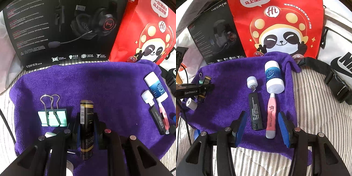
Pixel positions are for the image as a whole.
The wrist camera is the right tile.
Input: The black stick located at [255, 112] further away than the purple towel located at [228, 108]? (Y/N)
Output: N.
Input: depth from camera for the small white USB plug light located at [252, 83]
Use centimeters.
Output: ~17.9 centimeters.
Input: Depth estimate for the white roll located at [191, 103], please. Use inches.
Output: ~6.7 inches.
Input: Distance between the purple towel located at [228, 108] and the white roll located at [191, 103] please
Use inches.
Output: ~5.2 inches.
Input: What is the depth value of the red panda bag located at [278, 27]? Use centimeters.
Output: ~16.0 centimeters.
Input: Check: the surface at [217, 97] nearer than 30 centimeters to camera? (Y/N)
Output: Y.
